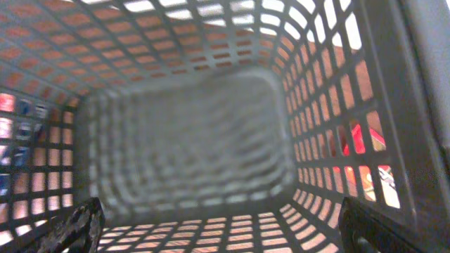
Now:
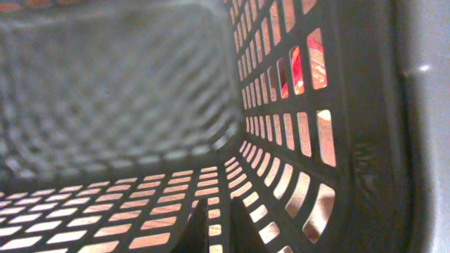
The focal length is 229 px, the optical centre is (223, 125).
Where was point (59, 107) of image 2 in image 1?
[146, 139]
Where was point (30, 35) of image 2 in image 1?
[142, 82]
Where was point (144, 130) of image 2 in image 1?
[209, 173]
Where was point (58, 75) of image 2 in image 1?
[153, 115]
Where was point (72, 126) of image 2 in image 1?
[152, 157]
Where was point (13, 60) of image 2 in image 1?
[124, 97]
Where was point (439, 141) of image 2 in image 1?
out of view
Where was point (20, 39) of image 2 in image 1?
[135, 84]
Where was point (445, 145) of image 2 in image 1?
out of view
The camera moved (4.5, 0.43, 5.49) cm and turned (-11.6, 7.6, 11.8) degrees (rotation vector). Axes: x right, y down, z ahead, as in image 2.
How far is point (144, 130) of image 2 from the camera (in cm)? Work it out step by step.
Match in image 1: (209, 173)
Lens distortion: small
Without the rotation = (209, 173) rotated by (11.6, -7.6, -11.8) degrees = (184, 131)
Parallax in x = 184 − 144 = 40 px
Pixels from centre = 184 − 223 = -39 px
Depth = (focal length × move right − pixels from centre × move ahead) / parallax = (229 × 4.5 − (-39) × 5.49) / 40 = (1030.5 − (-214.11)) / 40 = 1244.61 / 40 = 31.1 cm
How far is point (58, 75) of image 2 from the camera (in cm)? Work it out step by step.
Match in image 1: (153, 115)
Lens distortion: small
Without the rotation = (153, 115) rotated by (11.6, -7.6, -11.8) degrees = (111, 85)
Parallax in x = 111 − 58 = 53 px
Pixels from centre = 111 − 223 = -112 px
Depth = (focal length × move right − pixels from centre × move ahead) / parallax = (229 × 4.5 − (-112) × 5.49) / 53 = (1030.5 − (-614.88)) / 53 = 1645.38 / 53 = 31.0 cm
